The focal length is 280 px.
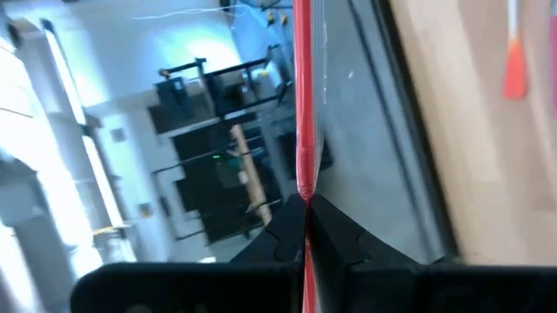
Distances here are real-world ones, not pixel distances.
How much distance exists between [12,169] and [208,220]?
1.748 meters

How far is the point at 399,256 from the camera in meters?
0.061

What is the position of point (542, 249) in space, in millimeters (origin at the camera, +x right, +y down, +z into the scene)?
(326, 113, 348)

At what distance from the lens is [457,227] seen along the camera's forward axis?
460 mm

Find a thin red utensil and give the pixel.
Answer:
[304,113]

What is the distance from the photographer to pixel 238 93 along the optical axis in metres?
3.604

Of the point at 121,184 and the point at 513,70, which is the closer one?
the point at 513,70

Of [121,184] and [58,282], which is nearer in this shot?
[58,282]

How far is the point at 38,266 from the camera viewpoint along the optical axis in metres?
2.074

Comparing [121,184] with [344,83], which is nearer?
[344,83]

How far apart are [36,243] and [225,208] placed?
1665mm

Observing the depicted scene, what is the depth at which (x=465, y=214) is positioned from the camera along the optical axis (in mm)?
439

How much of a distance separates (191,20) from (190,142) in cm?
189.7

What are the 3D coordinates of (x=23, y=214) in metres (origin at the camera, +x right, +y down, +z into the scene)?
(-1.933, 0.413, 2.086)

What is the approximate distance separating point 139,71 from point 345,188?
9.988 feet

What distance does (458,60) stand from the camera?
0.342 m

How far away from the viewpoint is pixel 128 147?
3.284 metres

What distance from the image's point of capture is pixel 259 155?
10.174 ft
